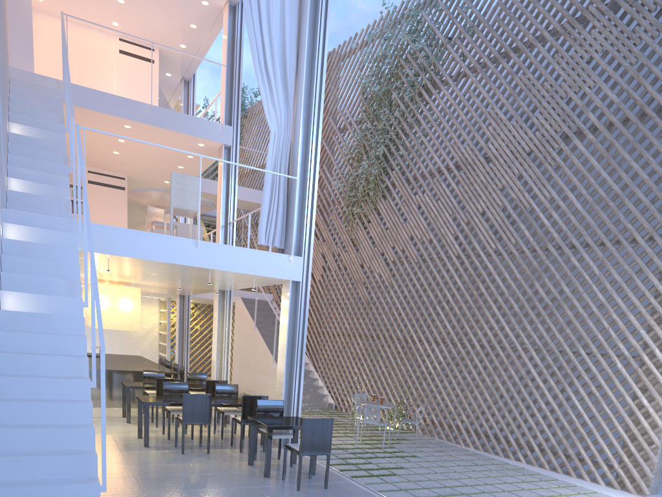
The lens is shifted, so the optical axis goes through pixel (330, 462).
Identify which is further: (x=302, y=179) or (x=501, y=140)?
(x=501, y=140)

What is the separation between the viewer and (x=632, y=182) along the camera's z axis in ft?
11.6

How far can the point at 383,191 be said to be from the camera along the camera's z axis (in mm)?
5676

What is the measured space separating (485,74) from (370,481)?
3.68 meters

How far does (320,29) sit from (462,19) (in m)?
2.05

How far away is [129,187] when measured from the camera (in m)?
7.07

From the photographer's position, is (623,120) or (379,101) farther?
(379,101)

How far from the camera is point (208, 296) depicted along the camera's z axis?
7289 millimetres

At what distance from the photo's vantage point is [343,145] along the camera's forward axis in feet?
19.8

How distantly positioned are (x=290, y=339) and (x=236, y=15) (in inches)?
132

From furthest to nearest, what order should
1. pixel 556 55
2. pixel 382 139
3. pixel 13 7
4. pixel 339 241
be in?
pixel 339 241 → pixel 382 139 → pixel 13 7 → pixel 556 55

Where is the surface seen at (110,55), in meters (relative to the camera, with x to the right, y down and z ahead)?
(-2.31, -4.28, 5.59)

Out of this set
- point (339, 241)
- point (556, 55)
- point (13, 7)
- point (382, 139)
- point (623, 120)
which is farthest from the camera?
point (339, 241)

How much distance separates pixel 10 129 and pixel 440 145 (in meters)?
3.52

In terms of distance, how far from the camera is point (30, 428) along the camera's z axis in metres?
2.16

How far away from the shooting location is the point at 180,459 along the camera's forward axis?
3460mm

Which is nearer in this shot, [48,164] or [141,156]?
[48,164]

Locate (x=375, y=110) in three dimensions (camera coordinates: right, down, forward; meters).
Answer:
(0.48, -3.75, 5.68)

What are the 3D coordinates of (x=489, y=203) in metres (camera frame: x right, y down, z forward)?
(1.34, -2.18, 4.48)

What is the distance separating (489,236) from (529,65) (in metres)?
1.26

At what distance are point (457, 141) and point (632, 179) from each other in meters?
1.74

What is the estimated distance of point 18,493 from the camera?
6.57ft

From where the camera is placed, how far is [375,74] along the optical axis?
5.89m
